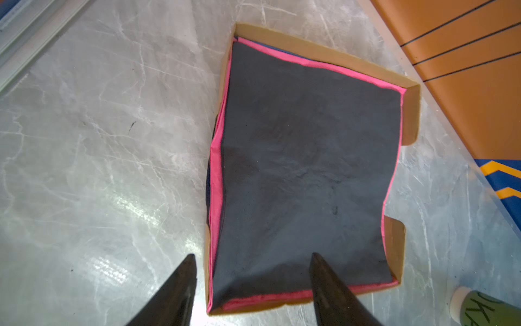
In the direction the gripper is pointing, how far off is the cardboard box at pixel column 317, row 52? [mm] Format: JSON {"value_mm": 123}
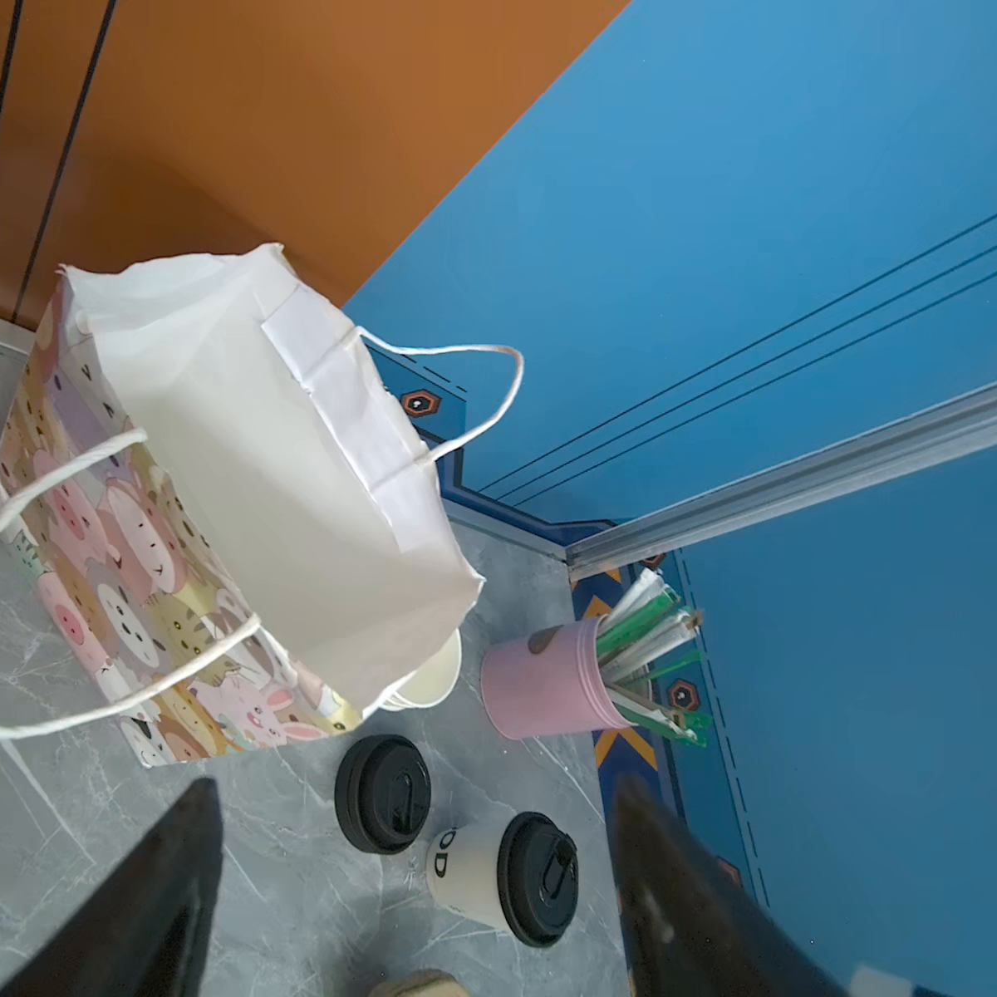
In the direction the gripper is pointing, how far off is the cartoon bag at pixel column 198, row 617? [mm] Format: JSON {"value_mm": 141}
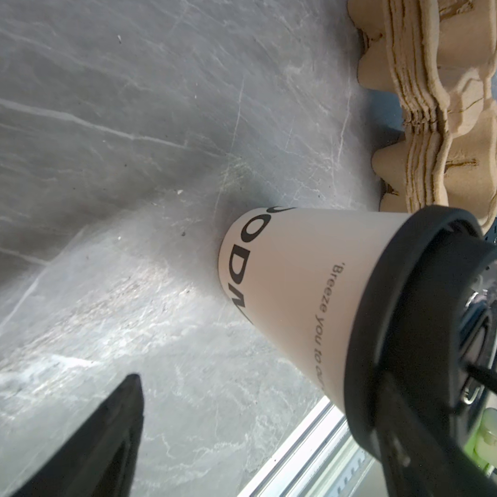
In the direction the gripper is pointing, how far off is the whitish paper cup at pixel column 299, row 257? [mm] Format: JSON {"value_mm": 44}
